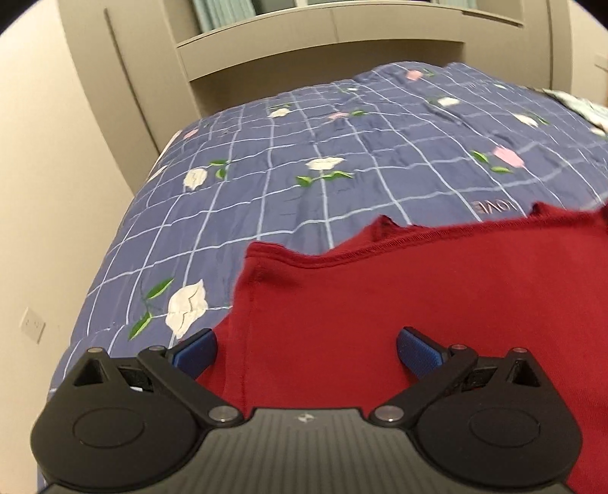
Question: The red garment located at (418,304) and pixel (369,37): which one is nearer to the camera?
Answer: red garment located at (418,304)

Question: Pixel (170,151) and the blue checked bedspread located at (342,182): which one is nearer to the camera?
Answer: blue checked bedspread located at (342,182)

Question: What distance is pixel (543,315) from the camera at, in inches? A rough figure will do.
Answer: 5

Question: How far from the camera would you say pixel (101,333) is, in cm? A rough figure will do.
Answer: 21

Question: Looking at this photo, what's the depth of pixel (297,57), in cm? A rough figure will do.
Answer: 113

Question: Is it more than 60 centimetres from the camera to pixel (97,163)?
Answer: Yes.

